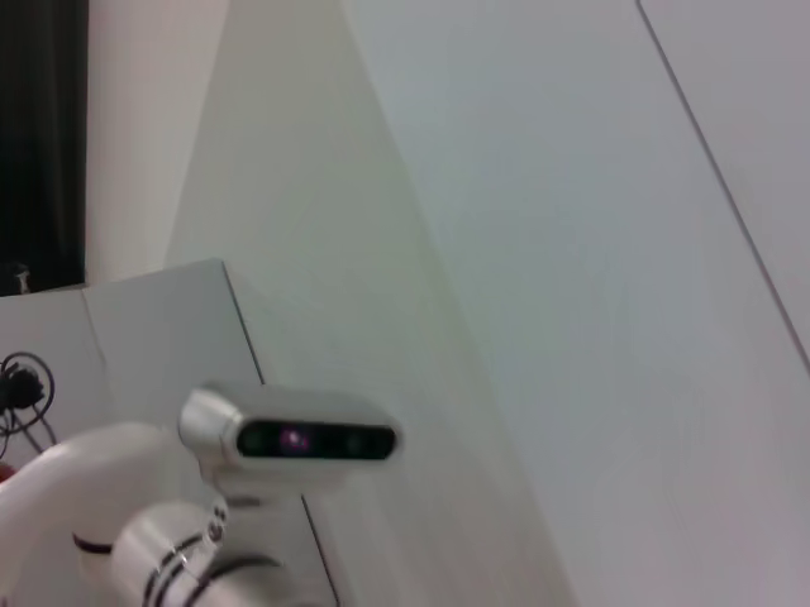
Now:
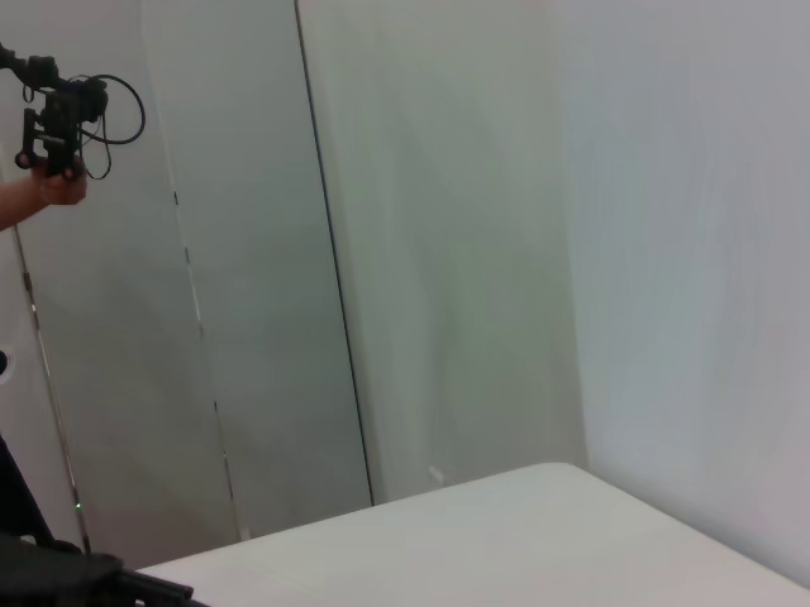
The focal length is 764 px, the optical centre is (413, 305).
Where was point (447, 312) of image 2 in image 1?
[447, 584]
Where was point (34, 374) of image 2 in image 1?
out of view
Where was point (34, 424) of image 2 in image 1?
out of view
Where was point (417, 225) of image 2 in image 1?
[398, 504]
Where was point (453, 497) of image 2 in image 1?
out of view
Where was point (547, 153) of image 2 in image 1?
[496, 410]
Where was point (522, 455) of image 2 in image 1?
out of view
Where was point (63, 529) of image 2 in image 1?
out of view
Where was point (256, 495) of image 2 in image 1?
out of view
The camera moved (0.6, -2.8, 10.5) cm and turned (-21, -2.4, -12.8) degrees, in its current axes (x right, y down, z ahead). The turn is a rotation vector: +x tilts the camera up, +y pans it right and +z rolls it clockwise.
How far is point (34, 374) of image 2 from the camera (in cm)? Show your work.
Same point in image 1: out of view, so can't triangulate
Estimated depth ≈ 184.7 cm
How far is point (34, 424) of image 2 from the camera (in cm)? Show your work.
Same point in image 1: out of view, so can't triangulate
Estimated depth ≈ 185.2 cm
